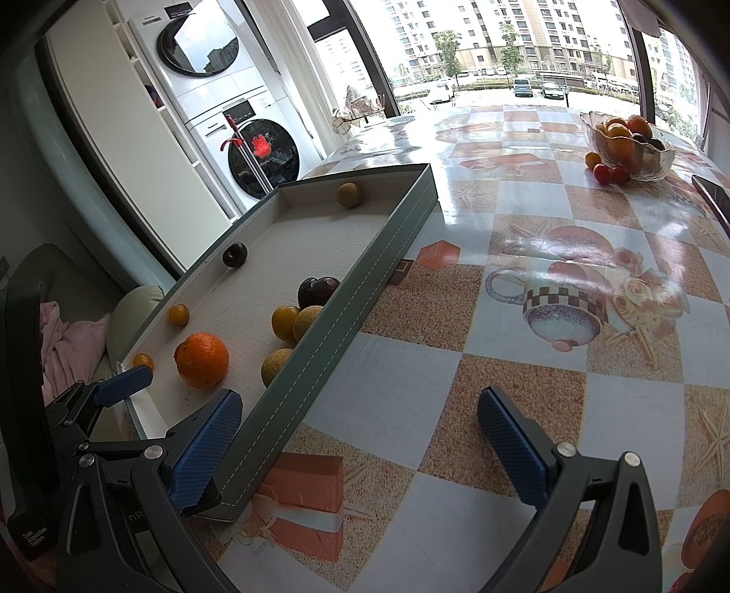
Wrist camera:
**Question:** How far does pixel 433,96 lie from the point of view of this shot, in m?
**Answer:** 2.280 m

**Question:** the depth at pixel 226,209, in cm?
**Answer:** 123.8 cm

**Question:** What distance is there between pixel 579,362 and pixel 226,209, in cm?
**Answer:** 147.4 cm

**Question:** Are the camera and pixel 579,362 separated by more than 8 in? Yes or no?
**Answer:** No

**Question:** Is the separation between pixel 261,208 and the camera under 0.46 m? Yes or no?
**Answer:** Yes

